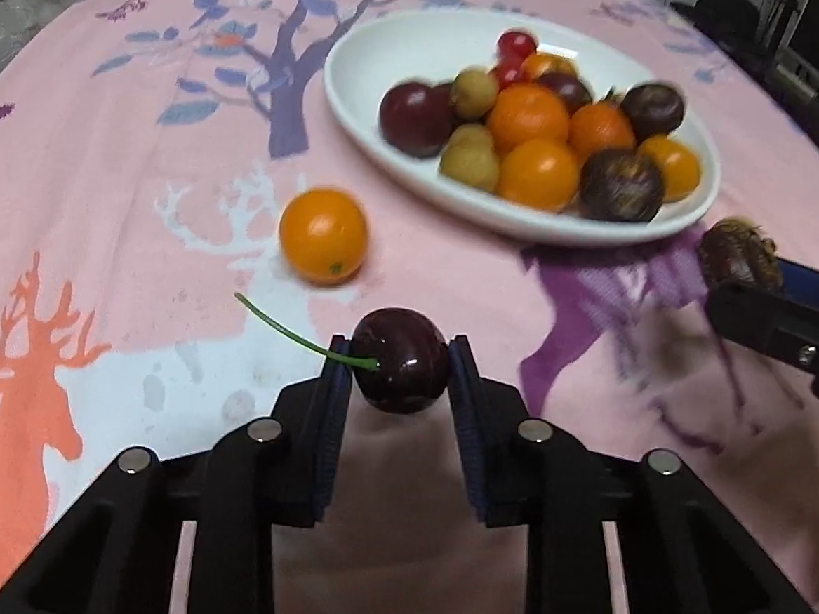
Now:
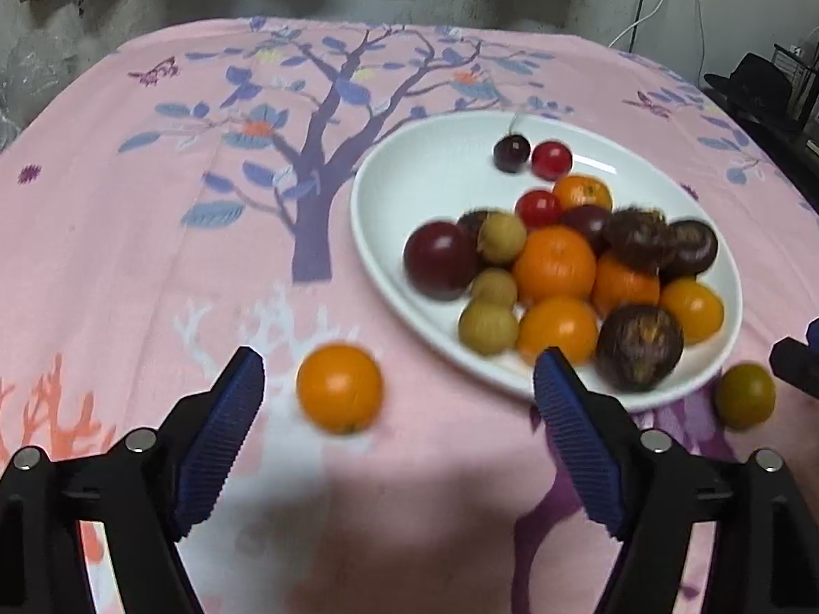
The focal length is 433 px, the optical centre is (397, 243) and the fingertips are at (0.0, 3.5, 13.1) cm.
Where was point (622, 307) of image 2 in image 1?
[599, 151]
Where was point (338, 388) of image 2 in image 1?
[322, 230]
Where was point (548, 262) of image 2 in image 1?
[521, 111]
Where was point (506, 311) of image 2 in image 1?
[486, 152]
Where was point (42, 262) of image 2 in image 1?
[17, 181]
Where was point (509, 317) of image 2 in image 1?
[490, 156]
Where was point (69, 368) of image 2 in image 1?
[47, 261]
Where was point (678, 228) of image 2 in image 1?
[645, 89]
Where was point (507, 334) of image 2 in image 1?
[489, 171]
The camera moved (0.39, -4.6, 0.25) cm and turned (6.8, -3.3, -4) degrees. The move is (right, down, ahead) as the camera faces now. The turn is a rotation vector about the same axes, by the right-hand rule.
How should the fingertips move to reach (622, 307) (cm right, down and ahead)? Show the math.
Match in image 1: (599, 151)
Lens distortion: too large to triangulate
Depth ≈ 18.6 cm
Right of the camera ≈ 10.8 cm
Down from the camera ≈ 3.0 cm
From the fingertips = (right, down, depth) − fingertips = (10.8, 3.0, 18.6) − (0.0, 3.5, 13.1) = (10.8, -0.5, 5.5) cm
Is that point where the fingertips would close? no
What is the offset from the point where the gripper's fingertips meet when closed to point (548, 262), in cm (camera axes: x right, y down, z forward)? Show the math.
Match in image 1: (521, 111)
Lens distortion: too large to triangulate
Depth ≈ 20.4 cm
Right of the camera ≈ 7.4 cm
Down from the camera ≈ 0.9 cm
From the fingertips = (right, down, depth) − fingertips = (7.4, 0.9, 20.4) − (0.0, 3.5, 13.1) = (7.4, -2.6, 7.3) cm
Is that point where the fingertips would close? no
